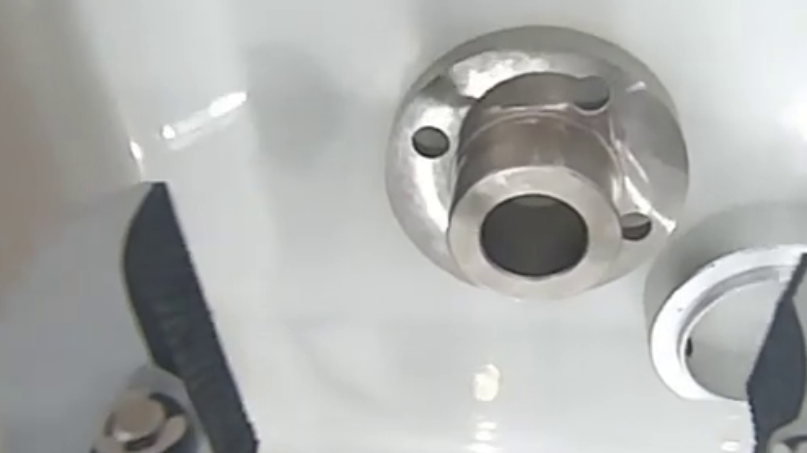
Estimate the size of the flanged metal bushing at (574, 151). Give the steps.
Physical size ≈ 5.5 cm
Endpoints: (391, 204), (676, 122)
Size in pixels = sqrt((676 - 391)^2 + (204 - 122)^2) = 297 px
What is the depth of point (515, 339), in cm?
18.3
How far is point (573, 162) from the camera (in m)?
0.13
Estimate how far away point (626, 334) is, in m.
0.18
